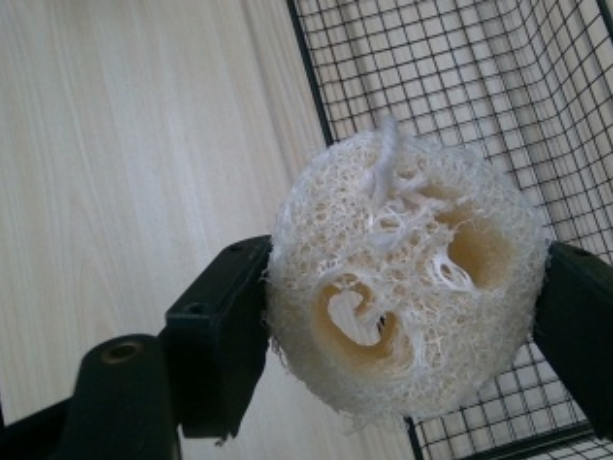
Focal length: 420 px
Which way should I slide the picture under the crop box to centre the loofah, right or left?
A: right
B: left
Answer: B: left
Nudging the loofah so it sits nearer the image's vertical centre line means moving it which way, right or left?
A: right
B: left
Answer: B: left
